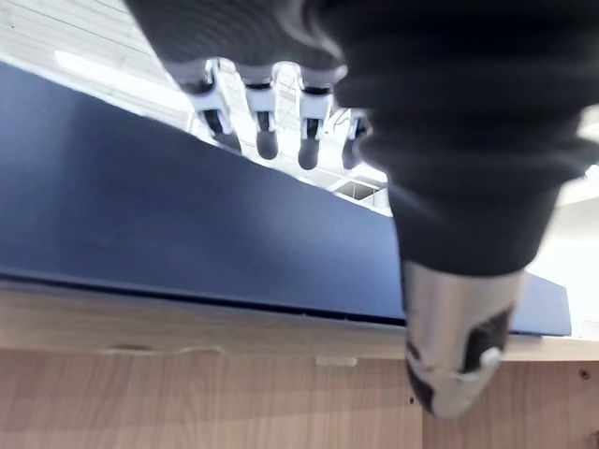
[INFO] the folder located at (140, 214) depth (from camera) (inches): 2.1
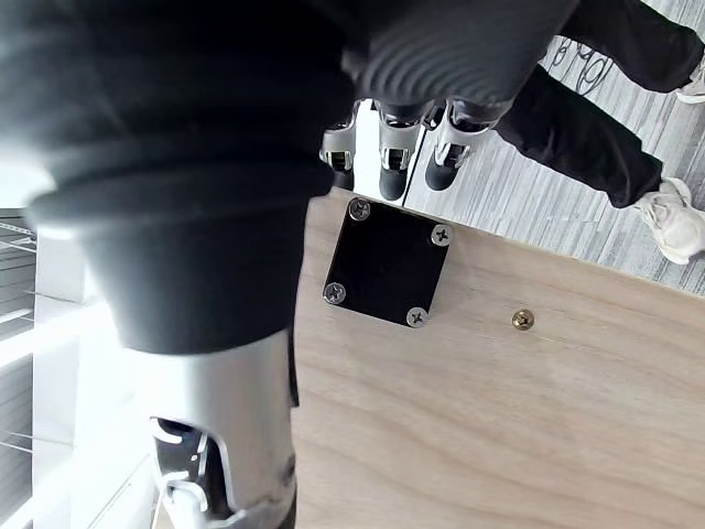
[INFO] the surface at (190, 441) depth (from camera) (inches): 2.4
